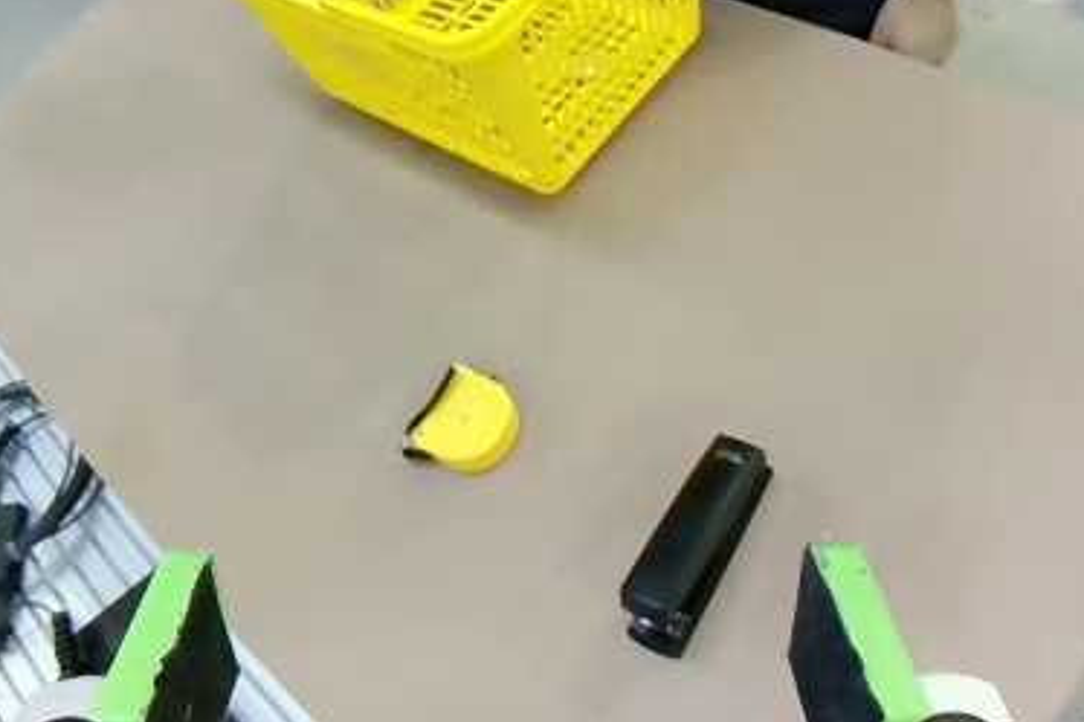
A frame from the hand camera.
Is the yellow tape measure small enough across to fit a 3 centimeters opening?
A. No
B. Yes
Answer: A
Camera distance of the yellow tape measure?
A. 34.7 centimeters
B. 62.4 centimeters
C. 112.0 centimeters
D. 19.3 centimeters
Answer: B
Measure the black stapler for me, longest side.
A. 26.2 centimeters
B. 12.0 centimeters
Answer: B
